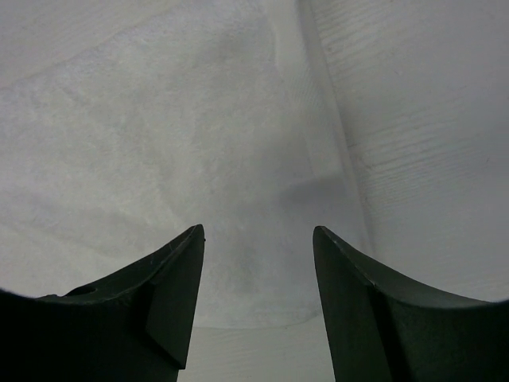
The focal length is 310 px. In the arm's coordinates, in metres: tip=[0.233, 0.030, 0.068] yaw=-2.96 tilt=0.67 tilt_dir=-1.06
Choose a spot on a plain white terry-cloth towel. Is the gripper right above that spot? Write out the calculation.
Plain white terry-cloth towel: at (199, 118)
Going straight down, the gripper lands at: (281, 202)
Gap right in the image ≈ -0.053 m
Gap up in the image ≈ 0.053 m
Image right, in the arm's axes = (cos(yaw), sin(yaw)) = (cos(-2.96), sin(-2.96)) = (-0.984, -0.181)
Image up, in the arm's axes = (-sin(yaw), cos(yaw)) = (0.181, -0.984)
Move = gap right · image right + gap up · image up = -0.053 · (-0.984, -0.181) + 0.053 · (0.181, -0.984) = (0.062, -0.043) m
Goal = tip + move = (0.233, 0.030) + (0.062, -0.043) = (0.295, -0.013) m
Length of the move = √(0.062² + (-0.043)²) = 0.075 m
Lined up (within 0.02 m)? 0.075 ≥ 0.02, so no
